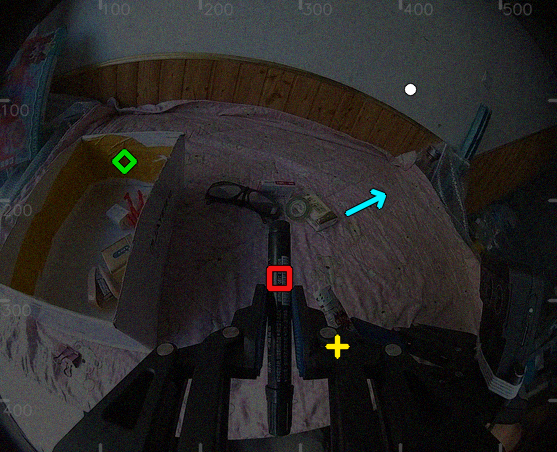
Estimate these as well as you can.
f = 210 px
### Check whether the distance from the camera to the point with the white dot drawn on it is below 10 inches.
no

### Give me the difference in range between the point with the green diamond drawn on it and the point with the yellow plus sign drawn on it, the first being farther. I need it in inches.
9.2 inches

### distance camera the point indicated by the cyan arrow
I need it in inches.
23.0 inches

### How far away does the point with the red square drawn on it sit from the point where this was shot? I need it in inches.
4.7 inches

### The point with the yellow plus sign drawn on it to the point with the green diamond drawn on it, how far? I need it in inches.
16.8 inches

